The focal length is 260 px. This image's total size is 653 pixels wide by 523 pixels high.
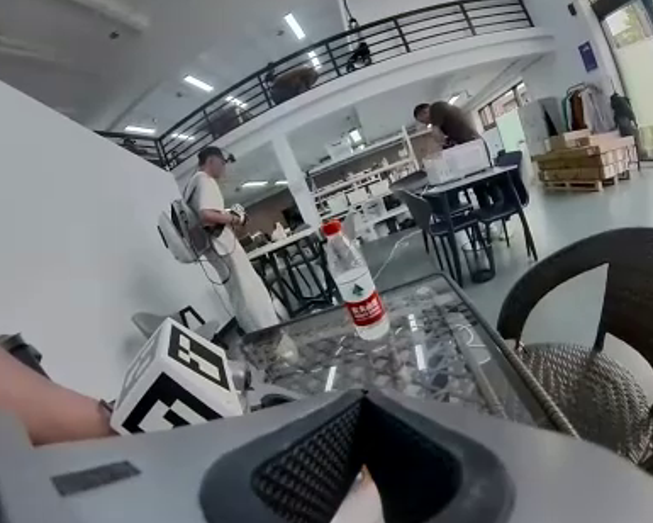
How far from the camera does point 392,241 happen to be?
3883 mm

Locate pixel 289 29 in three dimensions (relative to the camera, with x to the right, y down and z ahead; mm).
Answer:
(-1025, -5200, 4689)

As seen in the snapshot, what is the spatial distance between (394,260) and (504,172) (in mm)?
1757

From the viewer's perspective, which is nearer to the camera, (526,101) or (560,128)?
(560,128)

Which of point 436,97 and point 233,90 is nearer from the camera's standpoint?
point 233,90

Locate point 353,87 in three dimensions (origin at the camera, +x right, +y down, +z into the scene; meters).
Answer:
(0.345, -2.676, 3.492)

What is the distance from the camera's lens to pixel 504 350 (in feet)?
0.98

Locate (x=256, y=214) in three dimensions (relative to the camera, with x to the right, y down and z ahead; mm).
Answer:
(-2230, -1473, 8121)

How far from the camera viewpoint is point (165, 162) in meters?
4.53

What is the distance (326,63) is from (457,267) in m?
4.01

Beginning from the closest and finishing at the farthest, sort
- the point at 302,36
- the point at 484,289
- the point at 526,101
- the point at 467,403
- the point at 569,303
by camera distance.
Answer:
the point at 467,403
the point at 569,303
the point at 484,289
the point at 526,101
the point at 302,36

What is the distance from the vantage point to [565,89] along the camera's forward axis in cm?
272.5

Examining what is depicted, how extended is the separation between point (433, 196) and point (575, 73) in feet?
13.46

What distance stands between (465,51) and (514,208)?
3366 millimetres

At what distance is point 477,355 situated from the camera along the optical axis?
324mm

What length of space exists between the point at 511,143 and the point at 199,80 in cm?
787.2

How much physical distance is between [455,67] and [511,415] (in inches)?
184.38

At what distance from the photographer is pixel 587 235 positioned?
1440 millimetres

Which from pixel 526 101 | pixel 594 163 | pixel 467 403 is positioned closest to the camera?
pixel 467 403

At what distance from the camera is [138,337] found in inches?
67.20

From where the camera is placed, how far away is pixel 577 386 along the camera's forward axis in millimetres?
346

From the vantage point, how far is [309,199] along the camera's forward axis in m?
4.15

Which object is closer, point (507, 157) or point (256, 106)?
point (507, 157)
